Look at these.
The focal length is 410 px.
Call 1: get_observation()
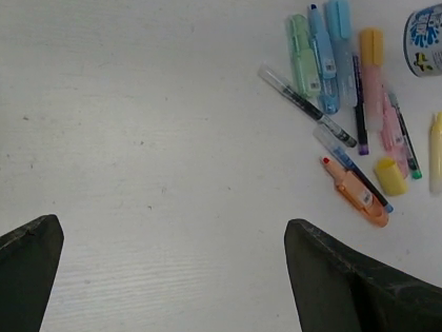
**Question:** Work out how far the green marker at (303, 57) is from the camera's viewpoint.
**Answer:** 43.3 cm.

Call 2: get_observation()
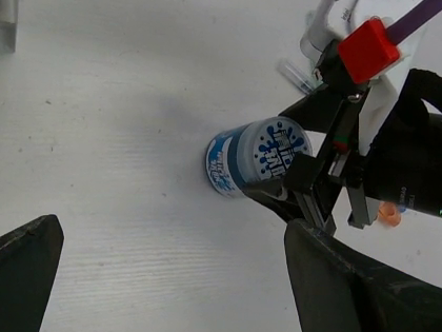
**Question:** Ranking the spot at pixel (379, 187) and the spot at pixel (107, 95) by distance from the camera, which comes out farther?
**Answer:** The spot at pixel (107, 95).

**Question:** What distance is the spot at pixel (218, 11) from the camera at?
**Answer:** 39.1 cm.

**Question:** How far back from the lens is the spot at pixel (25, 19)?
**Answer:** 30.9 cm.

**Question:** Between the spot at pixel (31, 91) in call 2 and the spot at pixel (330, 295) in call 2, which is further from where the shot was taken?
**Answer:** The spot at pixel (31, 91) in call 2.

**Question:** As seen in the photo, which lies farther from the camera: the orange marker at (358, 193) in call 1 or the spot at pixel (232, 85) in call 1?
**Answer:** The orange marker at (358, 193) in call 1.

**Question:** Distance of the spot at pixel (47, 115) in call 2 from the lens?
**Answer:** 31.5 cm.

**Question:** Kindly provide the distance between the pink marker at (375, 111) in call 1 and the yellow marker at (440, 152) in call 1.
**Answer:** 12.7 cm.

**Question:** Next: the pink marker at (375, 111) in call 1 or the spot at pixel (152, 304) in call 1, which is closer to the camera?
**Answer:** The spot at pixel (152, 304) in call 1.

